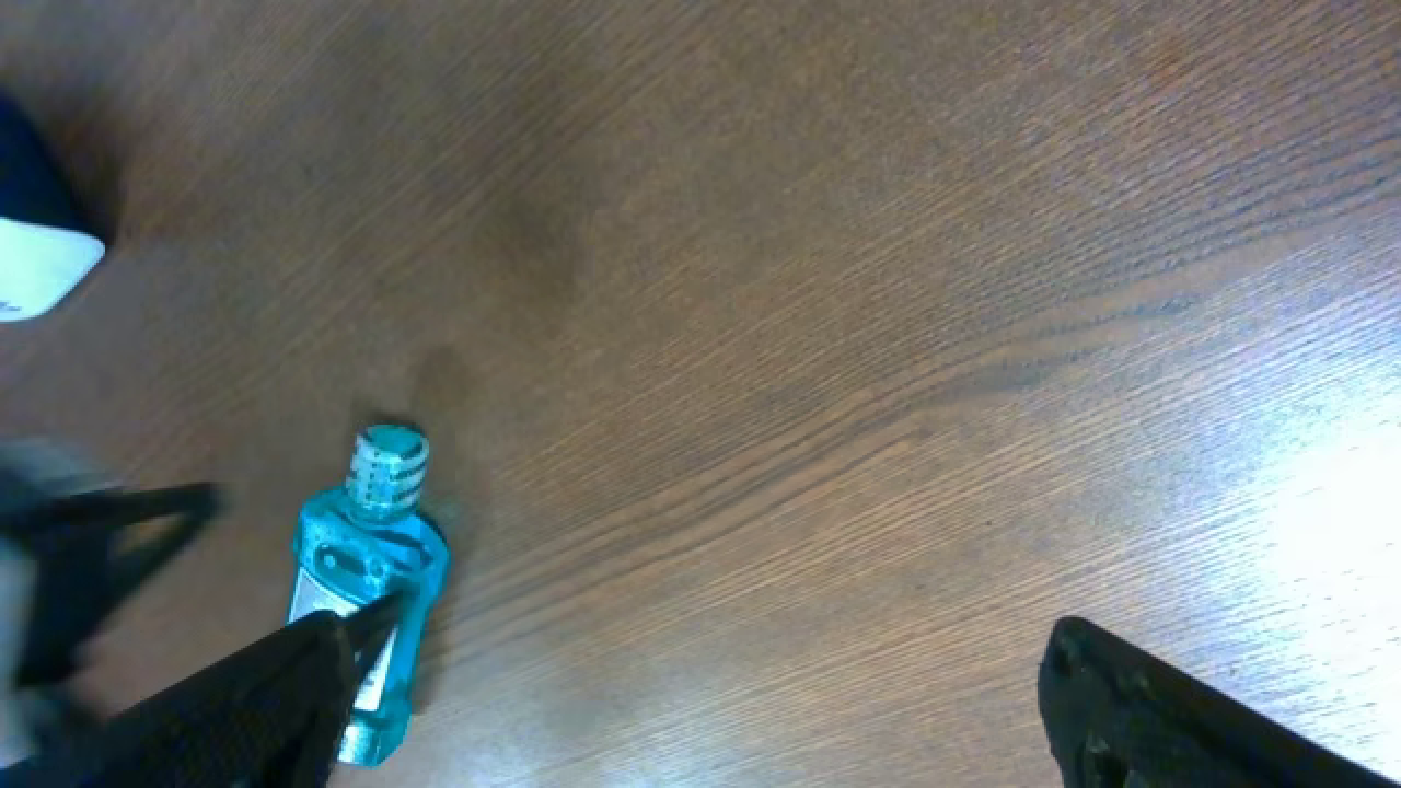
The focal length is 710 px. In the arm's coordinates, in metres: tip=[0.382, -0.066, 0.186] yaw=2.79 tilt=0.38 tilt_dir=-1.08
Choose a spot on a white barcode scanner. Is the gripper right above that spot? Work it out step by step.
White barcode scanner: at (51, 248)
Spot straight below the gripper: (839, 396)
Error right in the picture ≈ -0.384 m
Error up in the picture ≈ 0.057 m
Picture right, in the arm's axes = (cos(yaw), sin(yaw)) = (cos(2.79), sin(2.79)) = (-0.939, 0.344)
Picture up, in the arm's axes = (-sin(yaw), cos(yaw)) = (-0.344, -0.939)
Move = error right × picture right + error up × picture up = -0.384 × (-0.939, 0.344) + 0.057 × (-0.344, -0.939) = (0.341, -0.186) m
Goal = tip + move = (0.382, -0.066) + (0.341, -0.186) = (0.723, -0.252) m
Distance to move = √(0.341² + (-0.186)²) = 0.388 m
Lined up (within 0.02 m)? 0.388 ≥ 0.02, so no
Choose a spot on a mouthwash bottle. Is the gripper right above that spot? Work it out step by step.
Mouthwash bottle: at (366, 546)
Spot straight below the gripper: (839, 396)
Error right in the picture ≈ -0.202 m
Error up in the picture ≈ -0.074 m
Picture right, in the arm's axes = (cos(yaw), sin(yaw)) = (cos(2.79), sin(2.79)) = (-0.939, 0.344)
Picture up, in the arm's axes = (-sin(yaw), cos(yaw)) = (-0.344, -0.939)
Move = error right × picture right + error up × picture up = -0.202 × (-0.939, 0.344) + (-0.074) × (-0.344, -0.939) = (0.215, 0.000) m
Goal = tip + move = (0.382, -0.066) + (0.215, 0.000) = (0.597, -0.066) m
Distance to move = √(0.215² + 0.000²) = 0.215 m
Lined up (within 0.02 m)? 0.215 ≥ 0.02, so no
